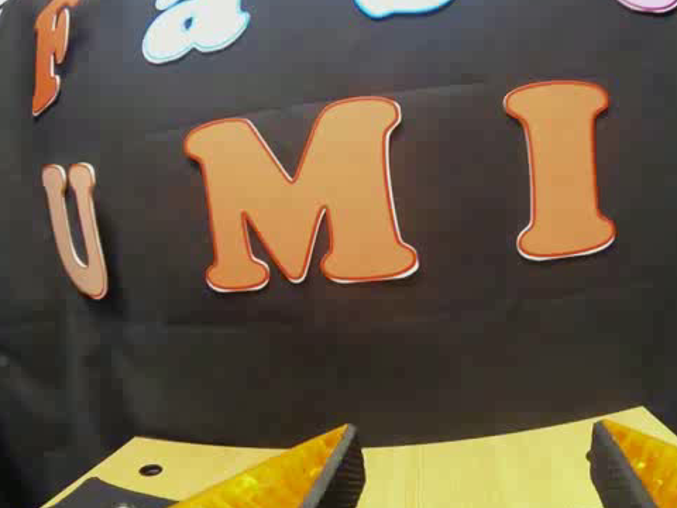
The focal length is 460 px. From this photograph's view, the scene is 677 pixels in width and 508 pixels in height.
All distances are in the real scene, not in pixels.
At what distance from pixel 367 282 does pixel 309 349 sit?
6.78 inches

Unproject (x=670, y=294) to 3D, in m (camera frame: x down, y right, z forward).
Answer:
(0.091, 0.573, 0.634)

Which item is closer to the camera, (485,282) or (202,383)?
(485,282)

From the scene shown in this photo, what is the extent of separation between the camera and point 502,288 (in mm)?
685

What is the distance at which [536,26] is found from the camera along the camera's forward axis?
1.970 feet

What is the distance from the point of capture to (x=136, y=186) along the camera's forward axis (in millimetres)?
785

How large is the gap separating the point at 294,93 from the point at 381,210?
266mm

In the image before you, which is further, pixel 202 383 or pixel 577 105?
pixel 202 383

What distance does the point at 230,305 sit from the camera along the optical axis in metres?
0.781

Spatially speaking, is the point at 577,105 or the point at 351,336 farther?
the point at 351,336

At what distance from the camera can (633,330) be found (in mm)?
661

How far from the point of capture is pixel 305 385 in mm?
789

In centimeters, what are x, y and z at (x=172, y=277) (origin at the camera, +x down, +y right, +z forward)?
(5.0, -31.0, 79.9)

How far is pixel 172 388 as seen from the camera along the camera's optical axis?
860 millimetres

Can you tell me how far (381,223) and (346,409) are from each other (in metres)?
0.392

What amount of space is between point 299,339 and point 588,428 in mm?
555

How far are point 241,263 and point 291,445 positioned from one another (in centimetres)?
42.3

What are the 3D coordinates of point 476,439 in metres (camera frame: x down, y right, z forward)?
(0.401, 0.236, 0.759)

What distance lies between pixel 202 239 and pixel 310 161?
251 mm

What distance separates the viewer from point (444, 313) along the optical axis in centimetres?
71.0

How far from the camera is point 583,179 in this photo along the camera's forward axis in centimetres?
62.1
